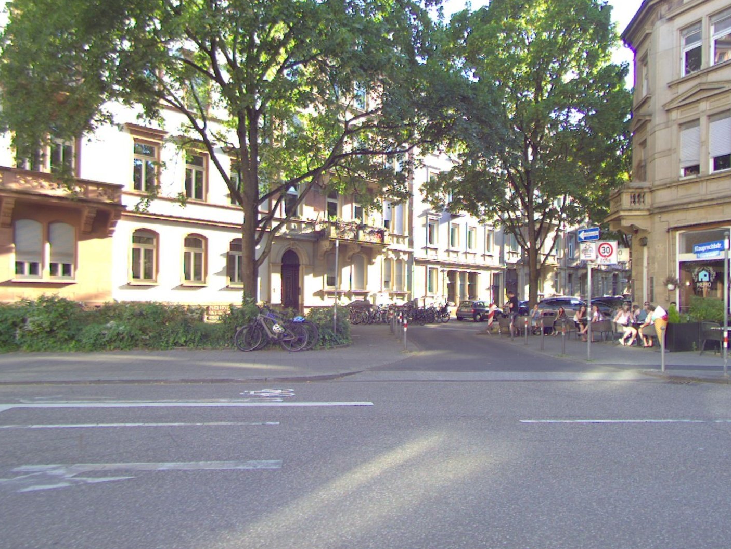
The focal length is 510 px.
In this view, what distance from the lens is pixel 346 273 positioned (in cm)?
3136

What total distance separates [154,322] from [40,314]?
8.99ft

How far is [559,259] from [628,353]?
40750 mm

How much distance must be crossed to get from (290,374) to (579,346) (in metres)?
9.75

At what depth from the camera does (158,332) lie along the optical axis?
13.3 m

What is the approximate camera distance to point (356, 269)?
105 ft

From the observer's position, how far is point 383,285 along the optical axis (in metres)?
34.0

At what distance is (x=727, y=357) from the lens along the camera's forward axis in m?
12.9

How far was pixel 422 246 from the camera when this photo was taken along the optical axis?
36555 millimetres

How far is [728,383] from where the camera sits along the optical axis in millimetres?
9815

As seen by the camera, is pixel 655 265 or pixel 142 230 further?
pixel 142 230

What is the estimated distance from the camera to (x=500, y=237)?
44.2m

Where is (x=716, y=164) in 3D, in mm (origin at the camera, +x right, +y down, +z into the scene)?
(12133, -3627, 18275)

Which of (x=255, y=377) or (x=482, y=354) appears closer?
(x=255, y=377)

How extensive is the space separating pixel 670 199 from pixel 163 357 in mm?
18337

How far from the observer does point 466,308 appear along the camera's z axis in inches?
1341

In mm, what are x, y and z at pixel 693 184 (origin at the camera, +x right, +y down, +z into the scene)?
(11755, -3081, 18869)

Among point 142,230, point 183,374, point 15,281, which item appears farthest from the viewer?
point 142,230

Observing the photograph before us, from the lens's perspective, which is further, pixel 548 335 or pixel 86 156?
pixel 86 156

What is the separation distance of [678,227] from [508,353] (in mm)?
10015

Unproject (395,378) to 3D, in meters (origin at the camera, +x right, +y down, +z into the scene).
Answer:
(0.57, 1.93, 9.85)

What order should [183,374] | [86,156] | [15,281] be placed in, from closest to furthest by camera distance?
1. [183,374]
2. [15,281]
3. [86,156]

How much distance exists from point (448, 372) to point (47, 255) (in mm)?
17160
